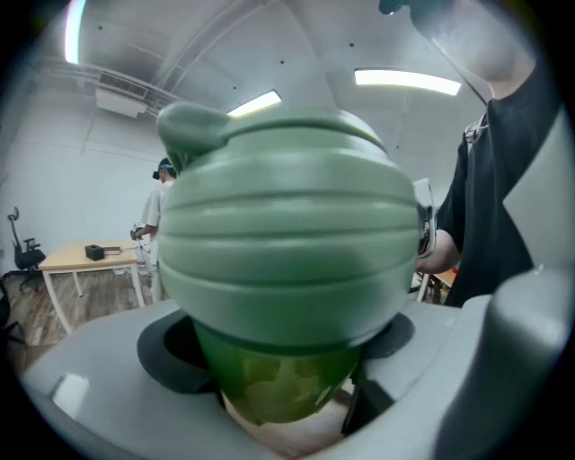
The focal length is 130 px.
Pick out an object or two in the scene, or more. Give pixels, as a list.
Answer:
- travel cup (269, 386)
- pale green ribbed lid (288, 234)

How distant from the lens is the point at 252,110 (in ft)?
5.40

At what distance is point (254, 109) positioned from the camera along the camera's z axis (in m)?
1.62

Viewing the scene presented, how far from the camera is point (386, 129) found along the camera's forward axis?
2.44 meters

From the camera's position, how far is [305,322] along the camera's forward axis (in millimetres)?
93

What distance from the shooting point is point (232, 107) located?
2336mm

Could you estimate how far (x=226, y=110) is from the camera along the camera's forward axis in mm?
2396
